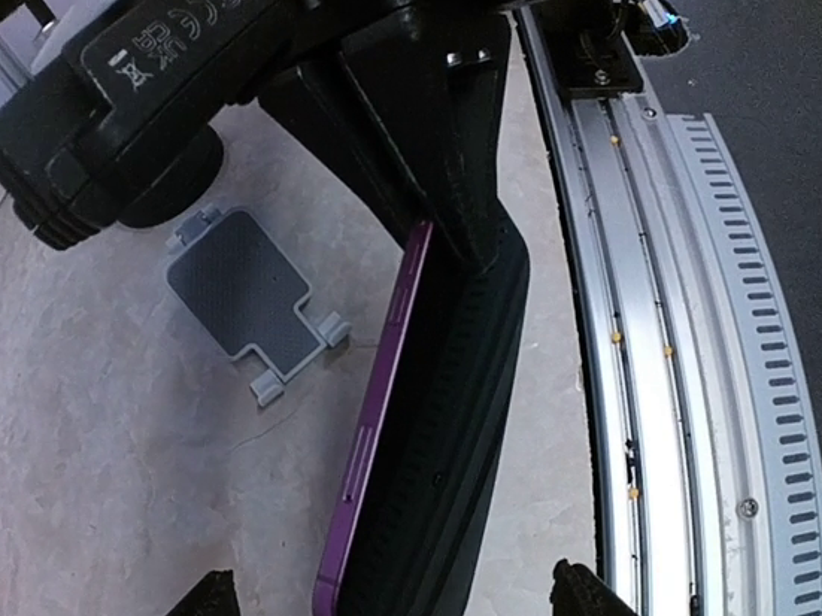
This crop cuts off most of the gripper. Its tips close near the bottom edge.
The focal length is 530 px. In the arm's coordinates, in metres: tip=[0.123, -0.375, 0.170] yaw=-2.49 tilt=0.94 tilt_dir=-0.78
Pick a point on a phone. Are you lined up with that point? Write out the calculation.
Phone: at (403, 546)
Going straight down, the gripper lands at: (422, 592)
Error right in the picture ≈ -0.002 m
Error up in the picture ≈ 0.012 m
Picture right, in the arm's axes = (cos(yaw), sin(yaw)) = (cos(-2.49), sin(-2.49)) = (-0.795, -0.606)
Picture up, in the arm's axes = (-sin(yaw), cos(yaw)) = (0.606, -0.795)
Move = error right * picture right + error up * picture up = -0.002 * (-0.795, -0.606) + 0.012 * (0.606, -0.795) = (0.009, -0.008) m
Target = tip + move = (0.123, -0.375) + (0.009, -0.008) = (0.132, -0.383) m
Distance to move = sqrt(0.009^2 + (-0.008)^2) = 0.012 m
Lined up (within 0.02 m)? 0.012 < 0.02, so yes
